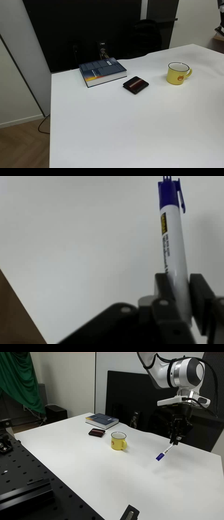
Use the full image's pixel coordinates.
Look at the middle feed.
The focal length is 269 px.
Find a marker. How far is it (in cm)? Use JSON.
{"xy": [174, 237], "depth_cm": 18.2}
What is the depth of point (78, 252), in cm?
38.0
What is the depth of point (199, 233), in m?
0.323
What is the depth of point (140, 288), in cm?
35.2
